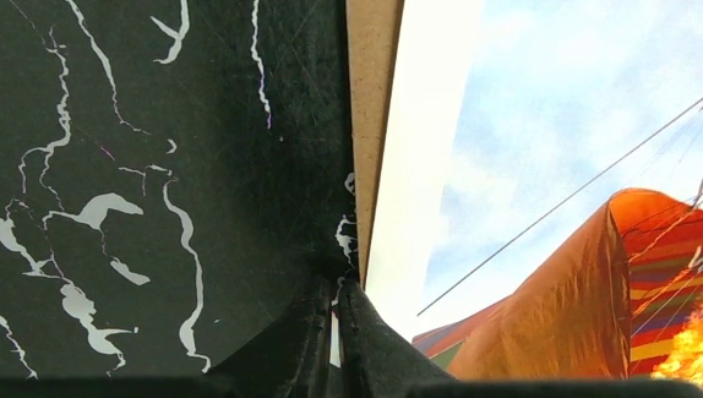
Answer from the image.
> Can you tell how far the spot at (161, 337) is from the camera? Tell me briefly.
Looks like 15.3 centimeters.
> Please tell me the depth of the spot at (628, 175) as seen from the camera. Tell me briefly.
13.2 centimeters or so.
> Q: distance between the spot at (161, 337) and the spot at (314, 118)? Answer in a sentence.
I get 8.3 centimeters.
